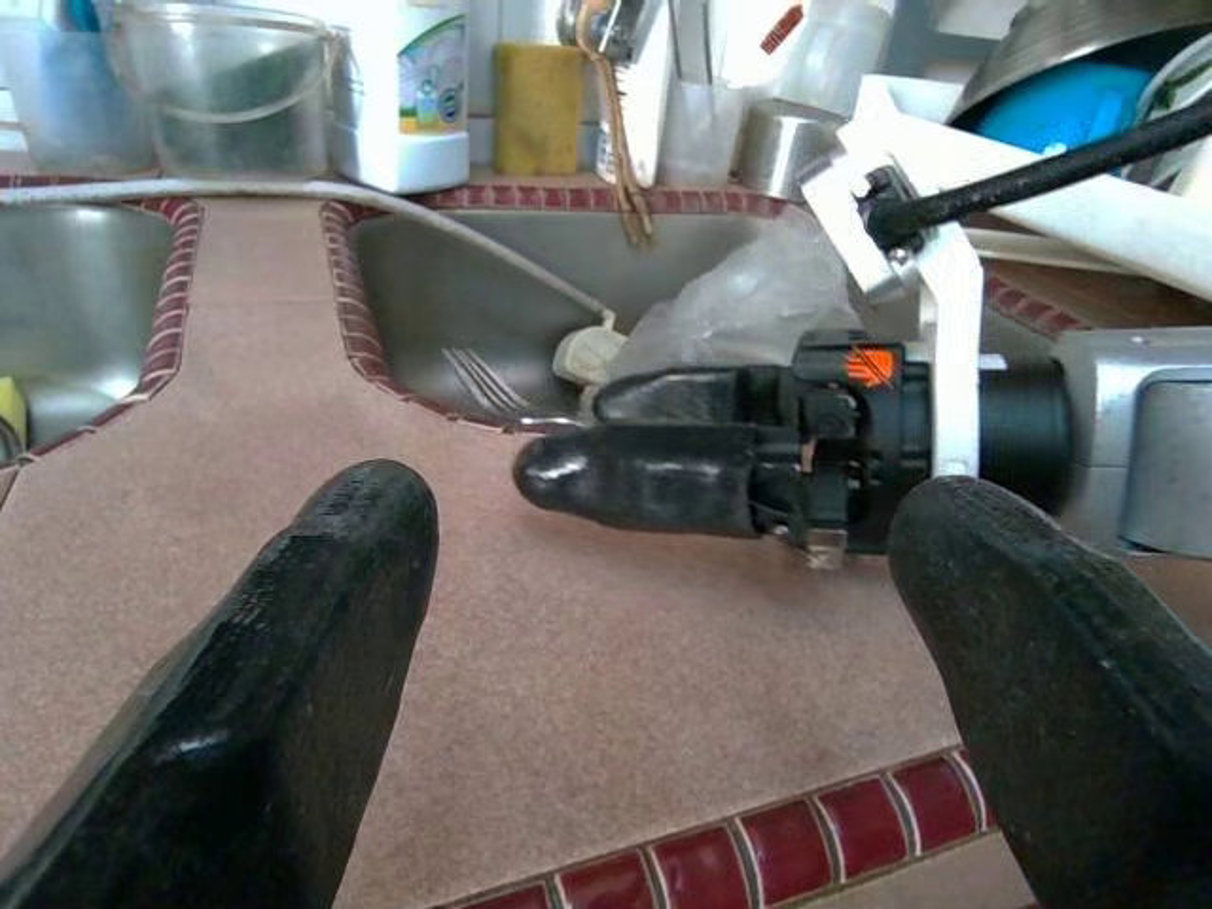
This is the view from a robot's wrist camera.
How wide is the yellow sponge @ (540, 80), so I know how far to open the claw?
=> about 6.2 centimetres
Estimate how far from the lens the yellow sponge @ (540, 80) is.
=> about 55.2 centimetres
